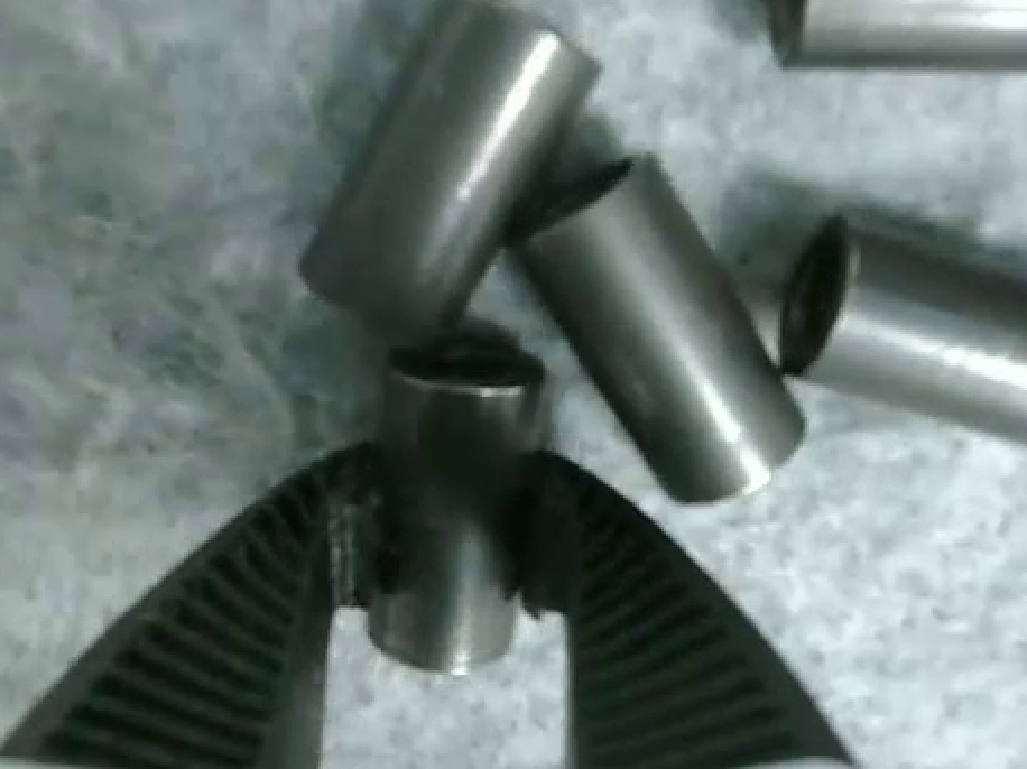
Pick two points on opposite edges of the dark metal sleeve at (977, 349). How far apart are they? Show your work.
True span ≈ 1.6 cm
Opposite edges: (956, 421), (1000, 271)
Span in pixels = √((1000 - 956)² + (421 - 271)²) = 156 px
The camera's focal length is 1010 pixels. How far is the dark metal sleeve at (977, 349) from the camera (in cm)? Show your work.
Distance from the camera = focal length · true span / span in pixels = 1010 · 1.6 / 156 = 10.4 cm
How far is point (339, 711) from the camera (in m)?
0.13
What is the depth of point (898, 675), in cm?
12.5
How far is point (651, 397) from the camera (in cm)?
10.3
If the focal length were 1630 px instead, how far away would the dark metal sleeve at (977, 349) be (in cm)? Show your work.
Distance from the camera = focal length · true span / span in pixels = 1630 · 1.6 / 156 = 16.7 cm
